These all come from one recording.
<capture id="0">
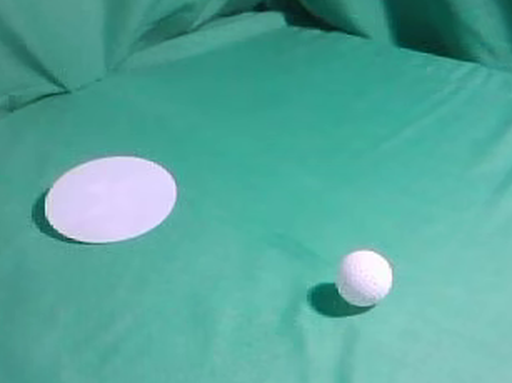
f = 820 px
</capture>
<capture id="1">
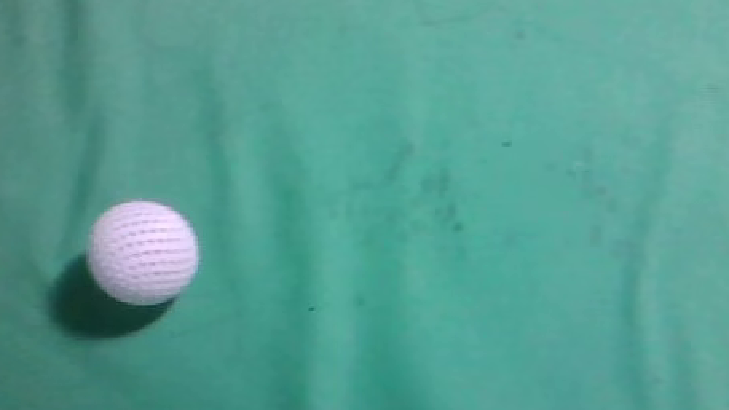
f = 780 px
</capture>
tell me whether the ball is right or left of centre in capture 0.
Right
